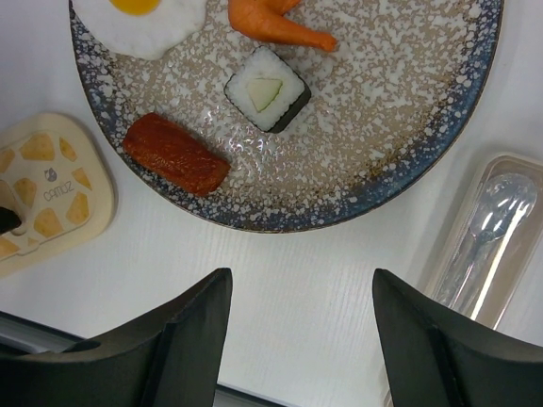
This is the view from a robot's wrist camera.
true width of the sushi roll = 4.3 cm.
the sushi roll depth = 22.6 cm.
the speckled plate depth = 23.5 cm.
